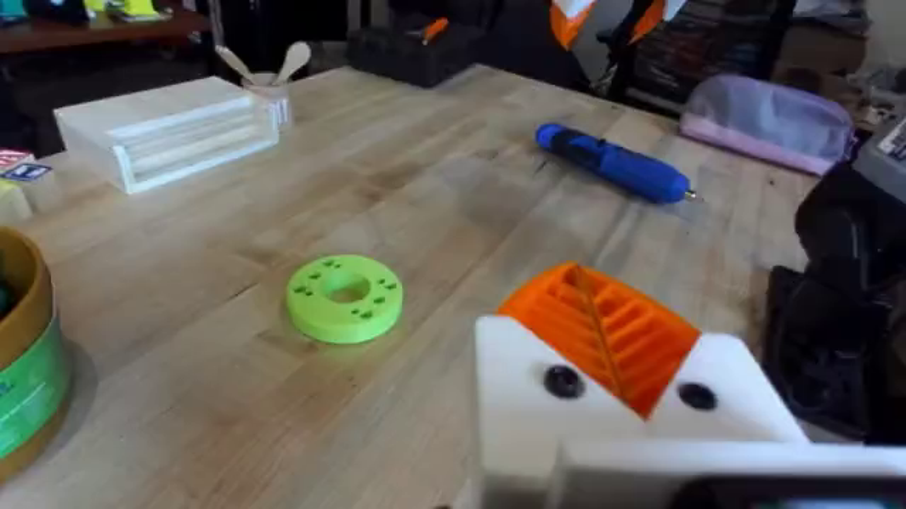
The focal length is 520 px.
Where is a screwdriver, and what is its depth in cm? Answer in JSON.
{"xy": [610, 160], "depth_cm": 64.0}
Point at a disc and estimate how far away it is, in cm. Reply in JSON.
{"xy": [344, 296], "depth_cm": 41.9}
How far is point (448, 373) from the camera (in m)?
0.377
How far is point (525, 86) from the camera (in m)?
0.951
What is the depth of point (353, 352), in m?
0.383
